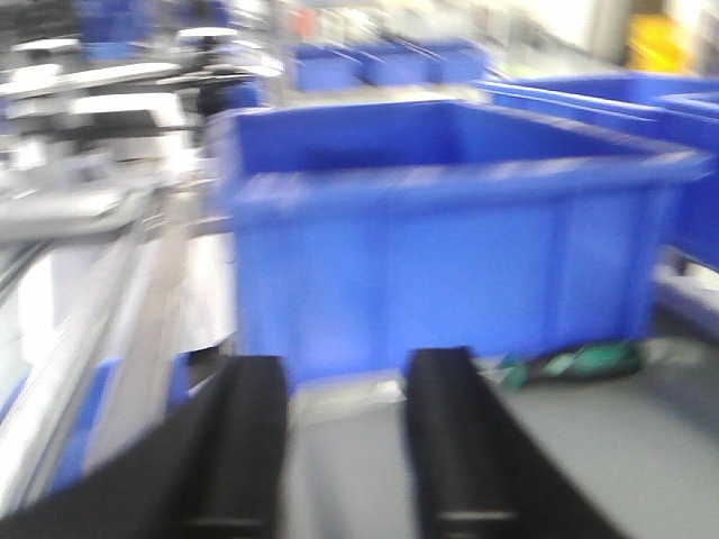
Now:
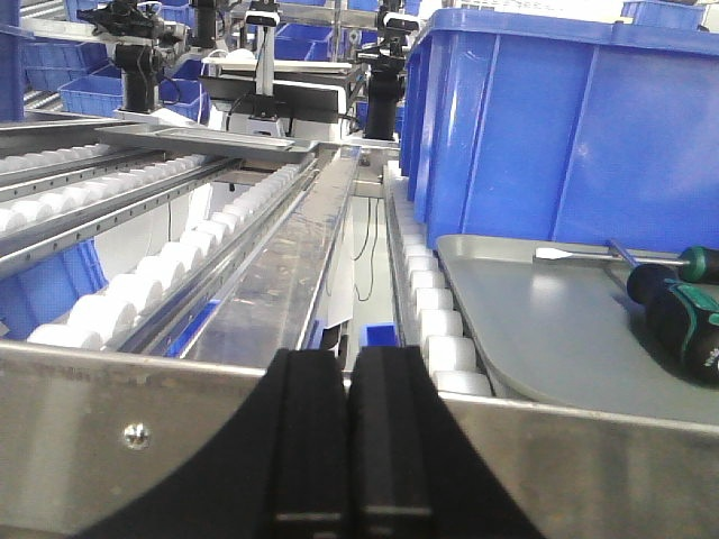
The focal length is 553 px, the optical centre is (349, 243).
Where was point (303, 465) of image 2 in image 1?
on the gripper
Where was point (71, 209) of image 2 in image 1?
out of view
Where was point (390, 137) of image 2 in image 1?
hidden
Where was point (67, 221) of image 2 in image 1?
out of view
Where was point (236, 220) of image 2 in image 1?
[36, 418]
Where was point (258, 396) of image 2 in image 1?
on the gripper
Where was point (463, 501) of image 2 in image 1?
on the gripper
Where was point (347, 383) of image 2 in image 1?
on the gripper
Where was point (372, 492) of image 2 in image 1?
on the gripper
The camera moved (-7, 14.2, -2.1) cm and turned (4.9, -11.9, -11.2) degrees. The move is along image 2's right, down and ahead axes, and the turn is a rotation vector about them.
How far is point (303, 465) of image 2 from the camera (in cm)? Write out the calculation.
Same point in image 1: it moves with the camera, so can't triangulate
Estimated depth ≈ 7.6 cm
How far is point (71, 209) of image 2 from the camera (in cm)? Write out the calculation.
Same point in image 1: out of view, so can't triangulate
Estimated depth ≈ 47.8 cm
